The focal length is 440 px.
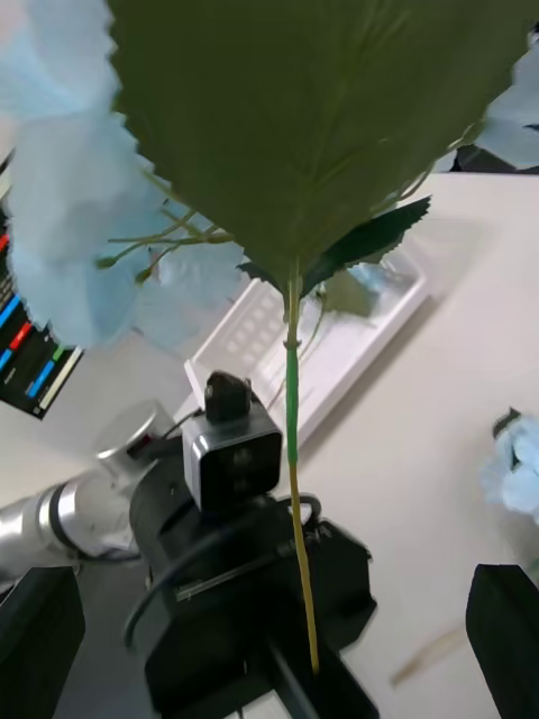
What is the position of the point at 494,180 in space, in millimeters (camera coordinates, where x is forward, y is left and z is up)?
(626, -331, 259)

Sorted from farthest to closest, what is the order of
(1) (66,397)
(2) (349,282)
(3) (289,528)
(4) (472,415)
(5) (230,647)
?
(1) (66,397) → (2) (349,282) → (4) (472,415) → (3) (289,528) → (5) (230,647)

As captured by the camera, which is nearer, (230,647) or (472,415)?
(230,647)

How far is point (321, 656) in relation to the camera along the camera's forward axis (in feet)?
0.61

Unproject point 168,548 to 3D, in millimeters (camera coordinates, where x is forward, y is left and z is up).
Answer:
(231, 50, -99)

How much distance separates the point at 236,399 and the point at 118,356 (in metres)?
2.27

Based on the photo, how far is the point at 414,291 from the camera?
22.58 inches

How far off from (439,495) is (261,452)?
323mm

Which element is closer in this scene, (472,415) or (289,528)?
(289,528)

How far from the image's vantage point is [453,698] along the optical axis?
356 mm

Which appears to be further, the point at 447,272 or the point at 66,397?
the point at 66,397

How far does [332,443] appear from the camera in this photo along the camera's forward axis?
0.60 meters

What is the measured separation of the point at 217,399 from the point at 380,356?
460 mm

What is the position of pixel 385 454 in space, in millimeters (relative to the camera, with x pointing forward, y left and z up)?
(527, -146, -112)

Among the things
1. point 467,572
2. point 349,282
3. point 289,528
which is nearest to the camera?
point 289,528

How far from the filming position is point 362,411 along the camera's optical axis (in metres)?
0.59

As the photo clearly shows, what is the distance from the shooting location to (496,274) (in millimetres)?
538

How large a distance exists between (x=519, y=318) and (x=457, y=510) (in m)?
0.22

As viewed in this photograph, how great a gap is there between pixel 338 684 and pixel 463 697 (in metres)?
0.26

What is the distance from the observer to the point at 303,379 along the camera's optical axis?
0.71m

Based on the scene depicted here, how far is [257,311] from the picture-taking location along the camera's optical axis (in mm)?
795

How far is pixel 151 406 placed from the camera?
1.178ft

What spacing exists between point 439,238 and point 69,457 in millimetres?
2397
